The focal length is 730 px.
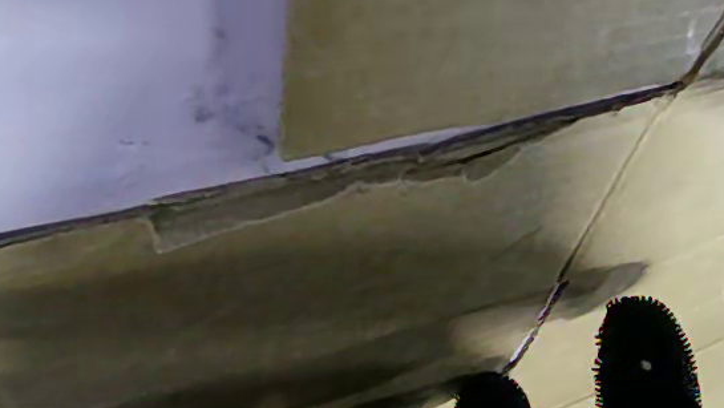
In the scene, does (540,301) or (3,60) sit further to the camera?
(540,301)

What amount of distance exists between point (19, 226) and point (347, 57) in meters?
0.033

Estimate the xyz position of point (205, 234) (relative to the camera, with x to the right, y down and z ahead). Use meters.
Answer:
(-0.015, 0.003, 0.078)

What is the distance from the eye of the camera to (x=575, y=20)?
7.5cm

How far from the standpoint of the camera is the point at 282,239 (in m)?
0.084

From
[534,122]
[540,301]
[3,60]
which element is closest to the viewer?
[3,60]

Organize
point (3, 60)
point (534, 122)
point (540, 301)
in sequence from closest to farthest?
point (3, 60) < point (534, 122) < point (540, 301)

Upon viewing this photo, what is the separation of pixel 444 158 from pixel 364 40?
2.1 centimetres

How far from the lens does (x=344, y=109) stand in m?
0.072

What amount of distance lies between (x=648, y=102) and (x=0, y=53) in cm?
7.3

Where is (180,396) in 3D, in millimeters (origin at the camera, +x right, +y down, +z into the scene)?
(-23, 25, 100)

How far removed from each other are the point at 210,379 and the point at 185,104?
0.135 ft

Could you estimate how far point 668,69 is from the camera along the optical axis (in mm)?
88

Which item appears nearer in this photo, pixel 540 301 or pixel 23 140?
pixel 23 140

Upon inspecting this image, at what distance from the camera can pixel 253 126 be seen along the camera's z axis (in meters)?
0.076

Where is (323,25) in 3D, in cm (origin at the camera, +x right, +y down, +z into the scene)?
(-0.3, -1.7, 7.0)

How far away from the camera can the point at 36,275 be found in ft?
0.240

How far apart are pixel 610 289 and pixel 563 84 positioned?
6.6cm

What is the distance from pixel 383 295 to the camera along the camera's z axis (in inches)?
4.02

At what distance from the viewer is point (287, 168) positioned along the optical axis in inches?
2.98

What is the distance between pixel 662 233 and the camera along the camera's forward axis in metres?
0.127

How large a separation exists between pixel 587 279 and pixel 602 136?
0.138 ft
